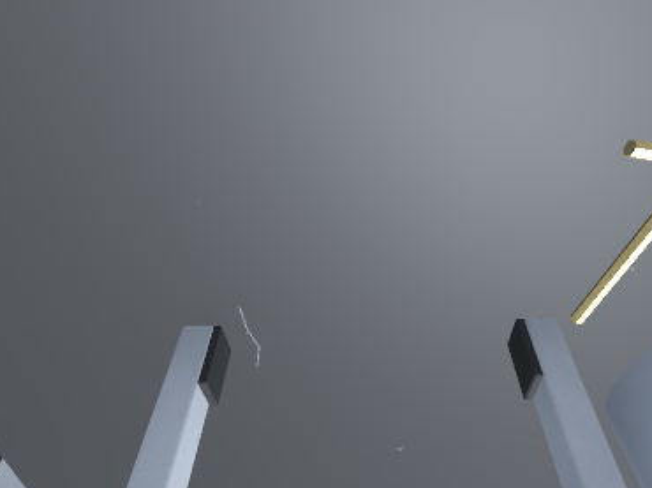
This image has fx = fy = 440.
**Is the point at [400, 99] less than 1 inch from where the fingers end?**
no

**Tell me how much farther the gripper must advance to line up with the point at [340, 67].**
0.3 inches

